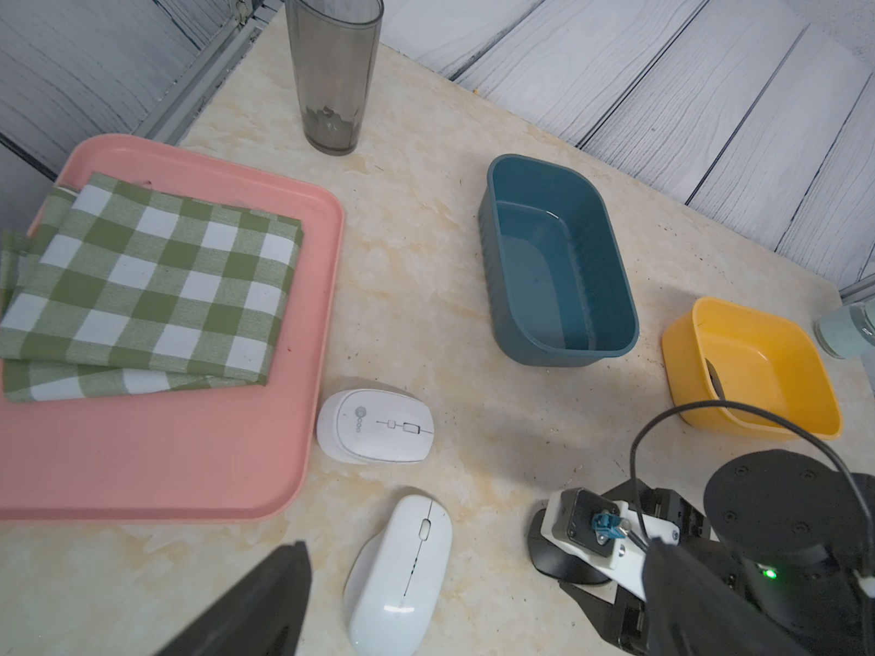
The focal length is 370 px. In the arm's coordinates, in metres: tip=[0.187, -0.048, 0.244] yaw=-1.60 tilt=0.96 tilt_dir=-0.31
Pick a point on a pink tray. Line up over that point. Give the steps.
Pink tray: pixel (204, 454)
Going straight down, the gripper lands at: (355, 535)
Error right in the image ≈ -0.117 m
Error up in the image ≈ 0.051 m
Image right, in the arm's axes = (cos(yaw), sin(yaw)) = (cos(-1.60), sin(-1.60)) = (-0.029, -1.000)
Image up, in the arm's axes = (-sin(yaw), cos(yaw)) = (1.000, -0.029)
Move = error right × image right + error up × image up = -0.117 × (-0.029, -1.000) + 0.051 × (1.000, -0.029) = (0.054, 0.116) m
Target = tip + move = (0.187, -0.048) + (0.054, 0.116) = (0.241, 0.068) m
Distance to move = √(0.054² + 0.116²) = 0.128 m
Lined up to begin with (within 0.02 m)? 0.128 ≥ 0.02, so no
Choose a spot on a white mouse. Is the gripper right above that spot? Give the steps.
White mouse: pixel (394, 584)
Going straight down, the gripper lands at: (355, 535)
Error right in the image ≈ 0.028 m
Error up in the image ≈ -0.030 m
Image right, in the arm's axes = (cos(yaw), sin(yaw)) = (cos(-1.60), sin(-1.60)) = (-0.029, -1.000)
Image up, in the arm's axes = (-sin(yaw), cos(yaw)) = (1.000, -0.029)
Move = error right × image right + error up × image up = 0.028 × (-0.029, -1.000) + (-0.030) × (1.000, -0.029) = (-0.031, -0.027) m
Target = tip + move = (0.187, -0.048) + (-0.031, -0.027) = (0.156, -0.075) m
Distance to move = √((-0.031)² + (-0.027)²) = 0.041 m
Lined up (within 0.02 m)? 0.041 ≥ 0.02, so no
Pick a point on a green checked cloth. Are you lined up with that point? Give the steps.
Green checked cloth: pixel (149, 297)
Going straight down, the gripper lands at: (355, 535)
Error right in the image ≈ -0.175 m
Error up in the image ≈ 0.154 m
Image right, in the arm's axes = (cos(yaw), sin(yaw)) = (cos(-1.60), sin(-1.60)) = (-0.029, -1.000)
Image up, in the arm's axes = (-sin(yaw), cos(yaw)) = (1.000, -0.029)
Move = error right × image right + error up × image up = -0.175 × (-0.029, -1.000) + 0.154 × (1.000, -0.029) = (0.159, 0.171) m
Target = tip + move = (0.187, -0.048) + (0.159, 0.171) = (0.346, 0.123) m
Distance to move = √(0.159² + 0.171²) = 0.233 m
Lined up (within 0.02 m)? 0.233 ≥ 0.02, so no
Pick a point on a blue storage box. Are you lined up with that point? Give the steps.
Blue storage box: pixel (558, 283)
Going straight down, the gripper lands at: (355, 535)
Error right in the image ≈ 0.219 m
Error up in the image ≈ 0.270 m
Image right, in the arm's axes = (cos(yaw), sin(yaw)) = (cos(-1.60), sin(-1.60)) = (-0.029, -1.000)
Image up, in the arm's axes = (-sin(yaw), cos(yaw)) = (1.000, -0.029)
Move = error right × image right + error up × image up = 0.219 × (-0.029, -1.000) + 0.270 × (1.000, -0.029) = (0.264, -0.227) m
Target = tip + move = (0.187, -0.048) + (0.264, -0.227) = (0.451, -0.275) m
Distance to move = √(0.264² + (-0.227)²) = 0.348 m
Lined up (within 0.02 m)? 0.348 ≥ 0.02, so no
